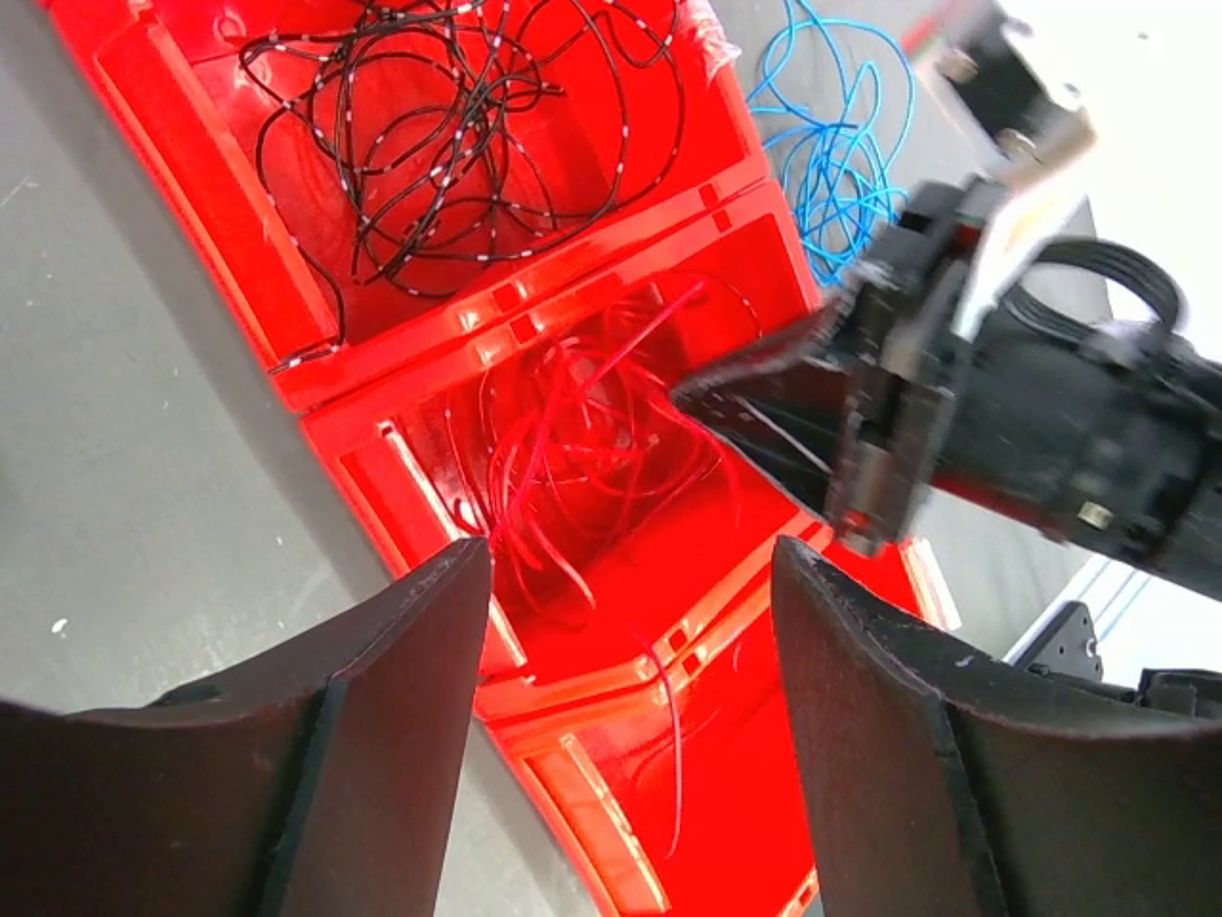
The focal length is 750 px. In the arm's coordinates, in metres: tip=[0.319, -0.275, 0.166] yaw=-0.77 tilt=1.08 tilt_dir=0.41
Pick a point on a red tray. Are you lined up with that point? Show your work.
Red tray: at (388, 438)
Going straight down, the gripper lands at: (397, 540)
Error right in the picture ≈ -0.017 m
Error up in the picture ≈ 0.032 m
Picture right, in the arm's axes = (cos(yaw), sin(yaw)) = (cos(-0.77), sin(-0.77)) = (0.718, -0.696)
Picture up, in the arm's axes = (-sin(yaw), cos(yaw)) = (0.696, 0.718)
Move = error right * picture right + error up * picture up = -0.017 * (0.718, -0.696) + 0.032 * (0.696, 0.718) = (0.010, 0.035) m
New position = tip + move = (0.319, -0.275) + (0.010, 0.035) = (0.329, -0.240) m
Length of the move = sqrt(0.010^2 + 0.035^2) = 0.036 m
Lined up (within 0.02 m)? 0.036 >= 0.02, so no
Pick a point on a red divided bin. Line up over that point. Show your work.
Red divided bin: at (159, 58)
Going straight down, the gripper lands at: (397, 540)
Error right in the picture ≈ -0.081 m
Error up in the picture ≈ 0.128 m
Picture right, in the arm's axes = (cos(yaw), sin(yaw)) = (cos(-0.77), sin(-0.77)) = (0.718, -0.696)
Picture up, in the arm's axes = (-sin(yaw), cos(yaw)) = (0.696, 0.718)
Move = error right * picture right + error up * picture up = -0.081 * (0.718, -0.696) + 0.128 * (0.696, 0.718) = (0.031, 0.148) m
New position = tip + move = (0.319, -0.275) + (0.031, 0.148) = (0.350, -0.127) m
Length of the move = sqrt(0.031^2 + 0.148^2) = 0.151 m
Lined up before moving (within 0.02 m)? 0.151 >= 0.02, so no
